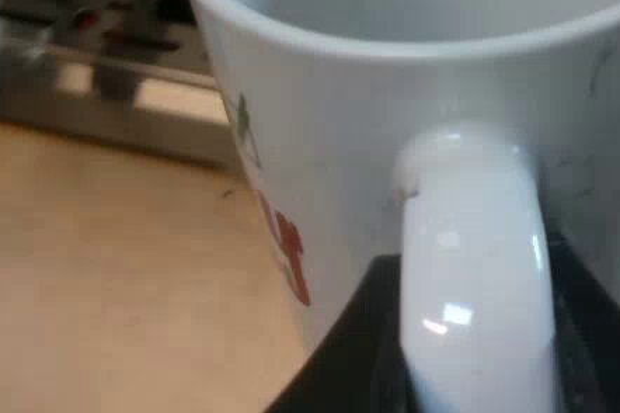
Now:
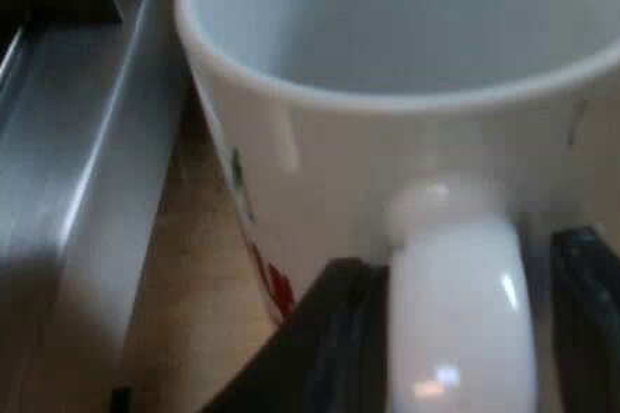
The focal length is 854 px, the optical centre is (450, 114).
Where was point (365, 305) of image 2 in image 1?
on the gripper
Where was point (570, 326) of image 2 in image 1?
on the gripper
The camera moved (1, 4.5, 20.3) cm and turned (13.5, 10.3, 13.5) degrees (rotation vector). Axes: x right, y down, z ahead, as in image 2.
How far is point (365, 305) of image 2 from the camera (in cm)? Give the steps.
In image 1: it moves with the camera, so can't triangulate
Depth ≈ 9.5 cm
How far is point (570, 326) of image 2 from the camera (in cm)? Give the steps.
In image 1: it moves with the camera, so can't triangulate
Depth ≈ 9.8 cm
